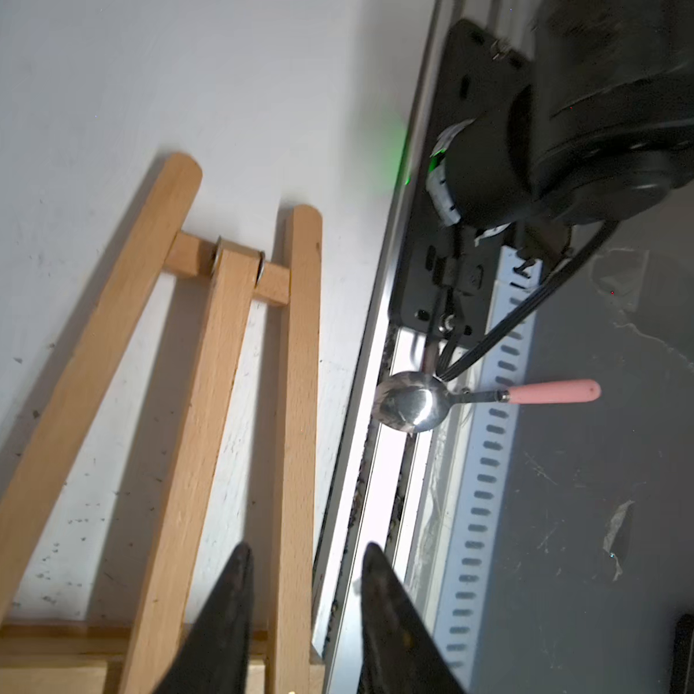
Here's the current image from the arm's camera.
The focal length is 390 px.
The side-to-side move that centers the gripper on the spoon at pixel (x=411, y=402) is 2.7in right.
The remaining forward travel before the fingers are even with the spoon at pixel (x=411, y=402) is 5.6in.
